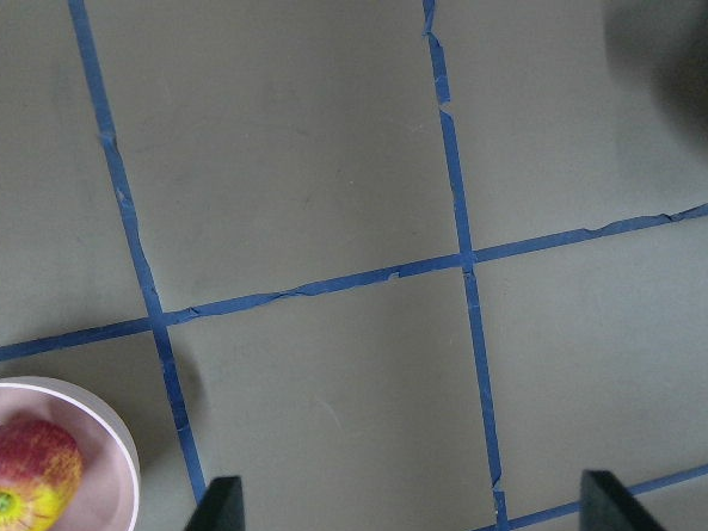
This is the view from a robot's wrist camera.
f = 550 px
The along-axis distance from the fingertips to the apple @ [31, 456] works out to 17.9 centimeters.
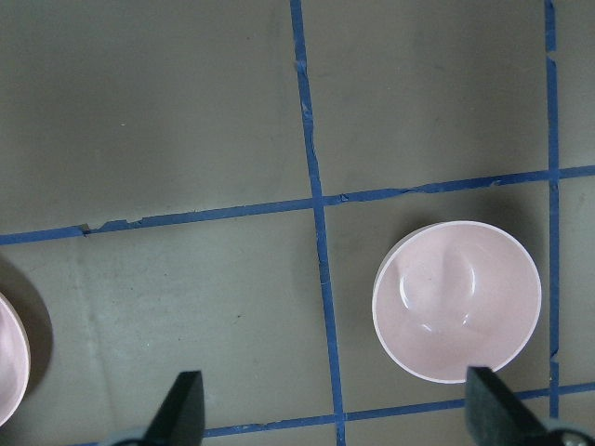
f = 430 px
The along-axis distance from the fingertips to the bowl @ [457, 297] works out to 28.0 centimeters.
